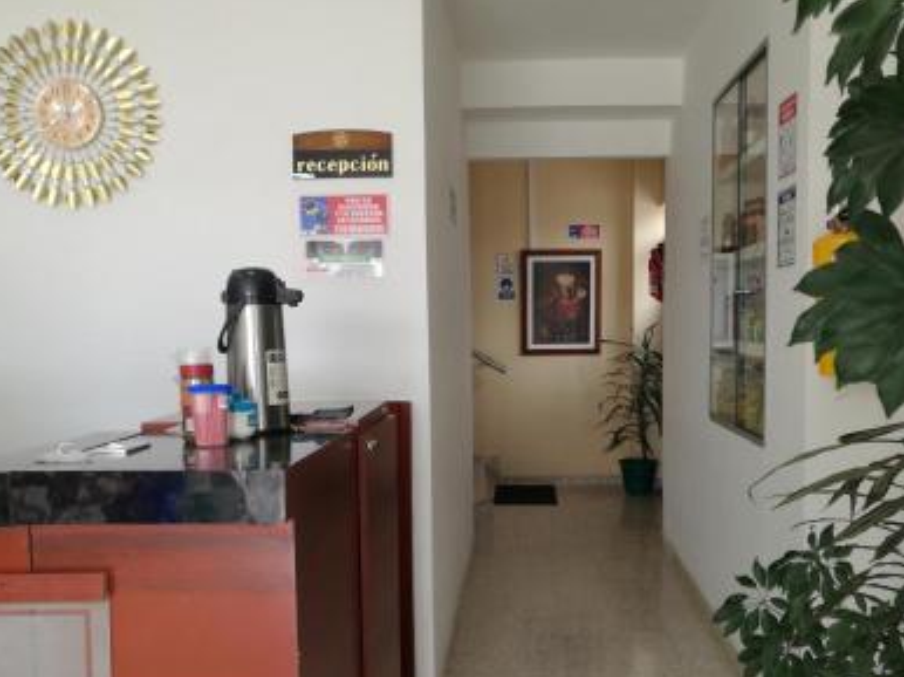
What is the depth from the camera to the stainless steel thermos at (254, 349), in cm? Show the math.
Edge pixels: (276, 274), (258, 432)
Real span across the line of sight ≈ 32.6 cm
Apparent span = √((276 - 258)² + (432 - 274)²) = 159 px
Focal length ≈ 780 px
Distance = focal length · real span / apparent span = 780 · 32.6 / 159 = 159.9 cm
